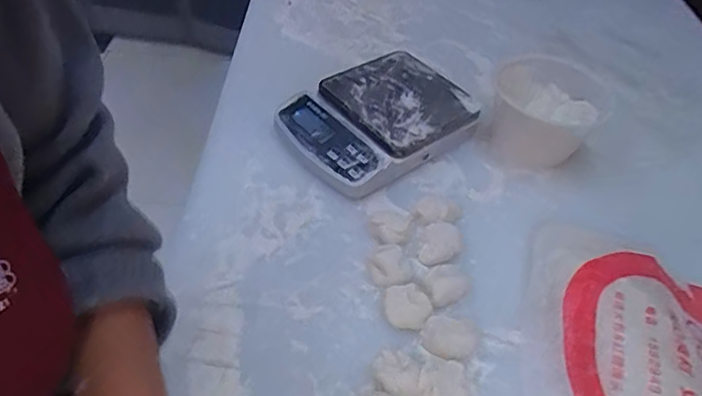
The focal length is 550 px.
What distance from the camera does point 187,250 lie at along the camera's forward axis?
1.759ft

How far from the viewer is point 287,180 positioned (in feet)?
1.976

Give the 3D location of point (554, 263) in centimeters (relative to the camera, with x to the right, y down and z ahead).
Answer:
(19.4, 6.2, 52.2)

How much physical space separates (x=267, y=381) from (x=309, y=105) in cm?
33.3

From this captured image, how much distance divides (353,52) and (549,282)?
0.467 m

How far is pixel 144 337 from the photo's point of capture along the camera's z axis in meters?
0.325

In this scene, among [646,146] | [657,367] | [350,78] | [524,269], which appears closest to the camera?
[657,367]

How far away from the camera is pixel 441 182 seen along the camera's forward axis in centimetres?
63.5

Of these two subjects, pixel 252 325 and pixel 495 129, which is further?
pixel 495 129

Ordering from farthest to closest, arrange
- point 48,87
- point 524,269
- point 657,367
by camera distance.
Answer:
point 524,269, point 657,367, point 48,87

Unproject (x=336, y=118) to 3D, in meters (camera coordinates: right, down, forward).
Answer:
(-0.017, -0.093, 0.641)

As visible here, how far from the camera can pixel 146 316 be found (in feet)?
1.095

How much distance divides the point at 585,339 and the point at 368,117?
0.321 meters

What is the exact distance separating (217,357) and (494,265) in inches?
11.01

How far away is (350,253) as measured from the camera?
54.5cm

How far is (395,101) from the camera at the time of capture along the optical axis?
653 millimetres

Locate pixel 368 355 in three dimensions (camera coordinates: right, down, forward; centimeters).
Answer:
(1.5, 13.6, 47.5)

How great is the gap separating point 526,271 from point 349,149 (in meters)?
0.225

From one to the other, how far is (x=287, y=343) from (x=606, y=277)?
290mm

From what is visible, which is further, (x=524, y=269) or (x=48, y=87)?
(x=524, y=269)

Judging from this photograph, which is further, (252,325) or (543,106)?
(543,106)

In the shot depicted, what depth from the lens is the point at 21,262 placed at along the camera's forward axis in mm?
238

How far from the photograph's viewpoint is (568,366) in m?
0.463
